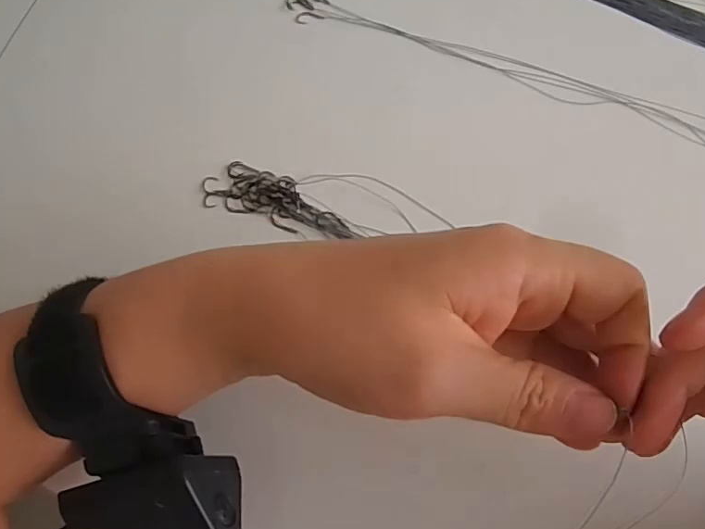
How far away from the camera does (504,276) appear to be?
0.451 feet

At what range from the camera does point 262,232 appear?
0.26 metres

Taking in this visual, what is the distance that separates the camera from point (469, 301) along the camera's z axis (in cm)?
13.8

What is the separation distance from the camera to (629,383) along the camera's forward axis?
0.460 ft

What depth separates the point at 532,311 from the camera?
0.14 m

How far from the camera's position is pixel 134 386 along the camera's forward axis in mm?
161
